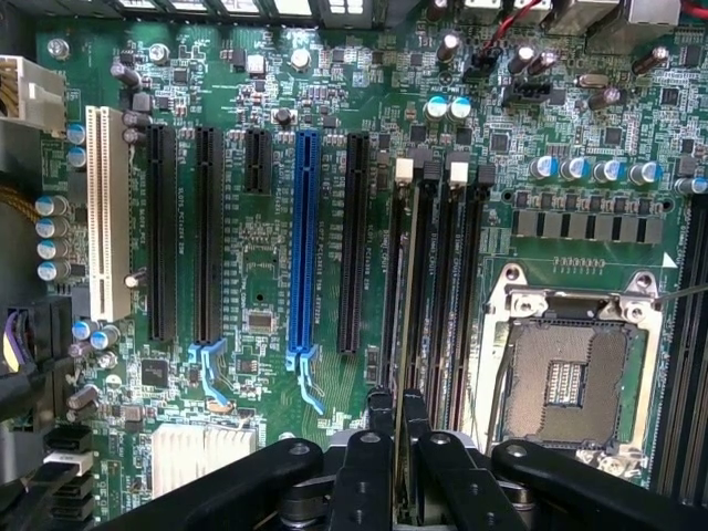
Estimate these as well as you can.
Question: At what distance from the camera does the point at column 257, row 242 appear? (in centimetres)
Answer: 18.6

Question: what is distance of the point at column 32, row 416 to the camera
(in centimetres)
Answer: 17.2

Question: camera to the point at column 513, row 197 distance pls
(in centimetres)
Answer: 18.0

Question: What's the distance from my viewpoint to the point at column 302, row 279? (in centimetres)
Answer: 18.1

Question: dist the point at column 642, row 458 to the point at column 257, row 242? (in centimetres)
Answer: 19.4

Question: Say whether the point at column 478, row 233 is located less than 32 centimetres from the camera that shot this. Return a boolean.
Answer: true

